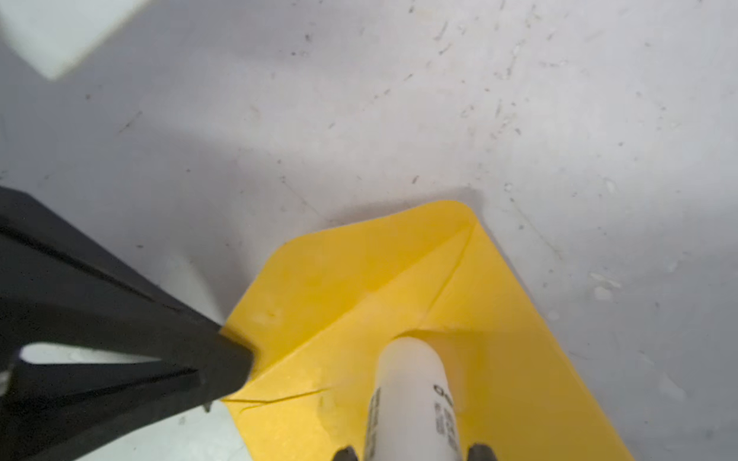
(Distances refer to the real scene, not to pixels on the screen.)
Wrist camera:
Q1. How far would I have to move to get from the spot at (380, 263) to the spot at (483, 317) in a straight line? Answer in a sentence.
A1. Measured point to point, the spot at (380, 263) and the spot at (483, 317) are 41 mm apart.

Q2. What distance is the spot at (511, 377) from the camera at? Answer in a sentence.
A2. The camera is separated from the spot at (511, 377) by 132 mm.

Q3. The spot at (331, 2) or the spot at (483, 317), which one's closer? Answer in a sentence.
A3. When the spot at (483, 317) and the spot at (331, 2) are compared by distance to the camera, the closer is the spot at (483, 317).

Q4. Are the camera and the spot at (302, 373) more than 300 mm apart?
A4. Nope.

